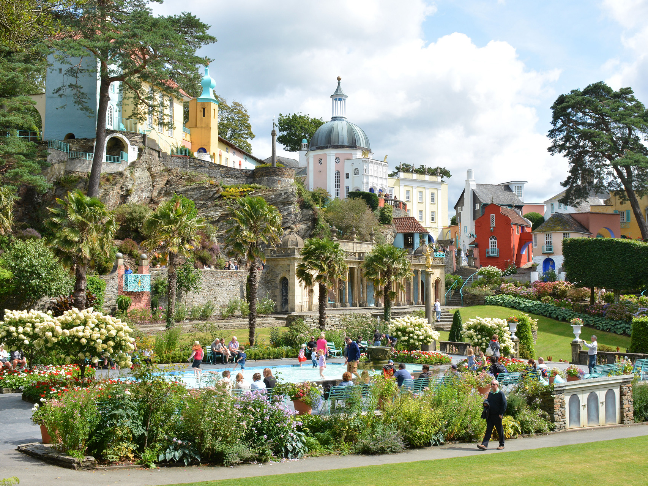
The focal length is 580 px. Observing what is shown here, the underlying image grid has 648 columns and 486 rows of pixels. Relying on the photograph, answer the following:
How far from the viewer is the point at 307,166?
235ft

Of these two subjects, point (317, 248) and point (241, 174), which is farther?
point (241, 174)

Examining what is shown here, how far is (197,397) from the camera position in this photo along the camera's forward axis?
37.3 feet

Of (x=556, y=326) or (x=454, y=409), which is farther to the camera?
(x=556, y=326)

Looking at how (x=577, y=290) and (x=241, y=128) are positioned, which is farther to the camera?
(x=241, y=128)

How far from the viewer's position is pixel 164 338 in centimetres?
2495

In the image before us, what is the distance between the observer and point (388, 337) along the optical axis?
2846 centimetres

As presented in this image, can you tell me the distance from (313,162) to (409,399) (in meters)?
58.8

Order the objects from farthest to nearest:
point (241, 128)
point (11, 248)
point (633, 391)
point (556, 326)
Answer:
1. point (241, 128)
2. point (556, 326)
3. point (11, 248)
4. point (633, 391)

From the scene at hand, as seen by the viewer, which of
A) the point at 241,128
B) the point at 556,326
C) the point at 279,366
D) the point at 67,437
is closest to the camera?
the point at 67,437

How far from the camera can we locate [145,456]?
10.4 metres

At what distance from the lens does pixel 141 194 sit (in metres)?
43.6

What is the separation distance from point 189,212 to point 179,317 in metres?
7.11

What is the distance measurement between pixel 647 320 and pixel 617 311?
11.4 meters

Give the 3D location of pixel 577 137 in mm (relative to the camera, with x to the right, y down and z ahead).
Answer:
(21820, -9051, 49716)

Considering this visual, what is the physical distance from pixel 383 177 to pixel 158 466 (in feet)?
205

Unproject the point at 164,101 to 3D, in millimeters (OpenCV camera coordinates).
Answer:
(-11175, -9909, 40913)

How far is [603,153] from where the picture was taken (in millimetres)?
49261

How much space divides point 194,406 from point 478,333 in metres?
17.6

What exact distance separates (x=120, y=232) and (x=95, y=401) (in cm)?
3001

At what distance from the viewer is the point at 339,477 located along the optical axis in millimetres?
9779

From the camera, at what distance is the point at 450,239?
77915 mm

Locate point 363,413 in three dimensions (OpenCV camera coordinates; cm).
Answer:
(85, 372, 1266)
